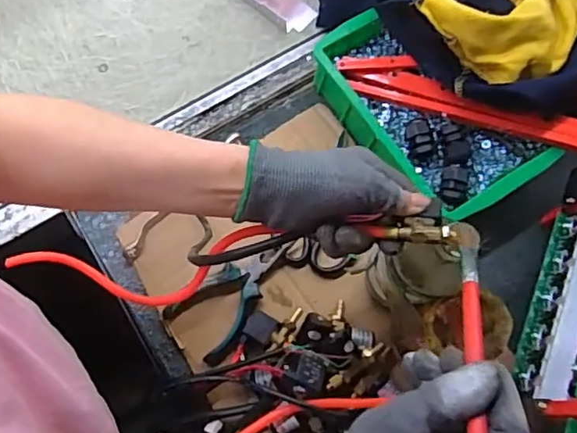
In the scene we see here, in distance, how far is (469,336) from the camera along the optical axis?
39.0cm

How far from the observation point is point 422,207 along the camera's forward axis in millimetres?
443

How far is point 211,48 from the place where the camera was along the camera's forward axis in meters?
0.715

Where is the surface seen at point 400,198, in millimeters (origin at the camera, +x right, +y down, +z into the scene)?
(78, -14, 430)

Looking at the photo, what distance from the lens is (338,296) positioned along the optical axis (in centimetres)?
63.0

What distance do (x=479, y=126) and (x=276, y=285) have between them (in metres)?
0.275

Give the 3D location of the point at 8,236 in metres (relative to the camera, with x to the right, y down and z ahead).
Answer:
(-0.322, 0.023, 0.631)

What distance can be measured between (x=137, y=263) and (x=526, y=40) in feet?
1.489

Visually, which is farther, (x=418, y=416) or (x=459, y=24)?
(x=459, y=24)

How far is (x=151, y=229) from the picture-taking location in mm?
624

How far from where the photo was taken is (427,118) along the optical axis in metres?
0.641

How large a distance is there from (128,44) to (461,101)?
0.405 m

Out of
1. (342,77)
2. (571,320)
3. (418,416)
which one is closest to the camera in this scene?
(418,416)

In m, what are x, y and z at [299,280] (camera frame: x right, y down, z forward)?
(0.009, 0.068, 0.635)

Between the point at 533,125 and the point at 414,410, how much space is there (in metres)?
0.405

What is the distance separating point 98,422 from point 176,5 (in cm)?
54.7

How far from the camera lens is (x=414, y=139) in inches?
24.70

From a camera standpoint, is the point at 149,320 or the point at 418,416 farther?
the point at 149,320

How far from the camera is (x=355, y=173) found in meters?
0.413

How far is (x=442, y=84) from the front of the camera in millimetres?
638

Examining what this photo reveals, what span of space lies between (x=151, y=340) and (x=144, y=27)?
1.301 feet

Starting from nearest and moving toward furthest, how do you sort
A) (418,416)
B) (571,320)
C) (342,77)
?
(418,416) → (571,320) → (342,77)

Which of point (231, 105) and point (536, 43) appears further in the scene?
point (231, 105)
